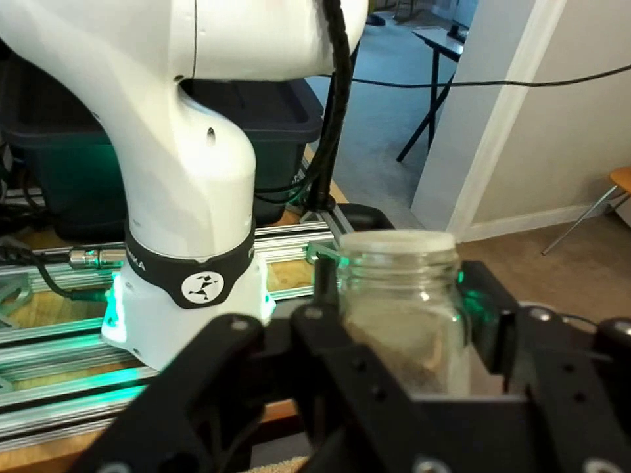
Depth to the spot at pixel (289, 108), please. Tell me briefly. Close to 0.65m.
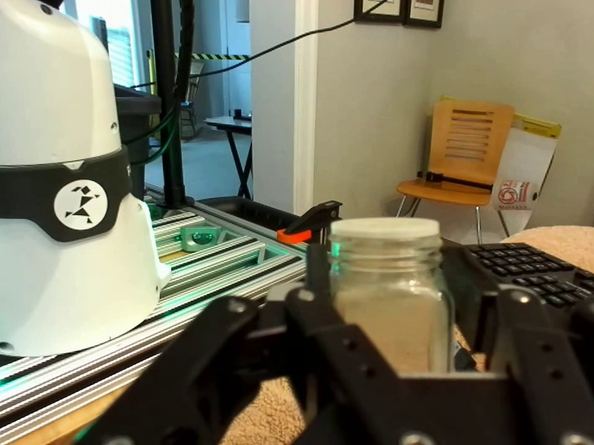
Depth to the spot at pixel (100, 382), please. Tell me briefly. Close to 0.33m.
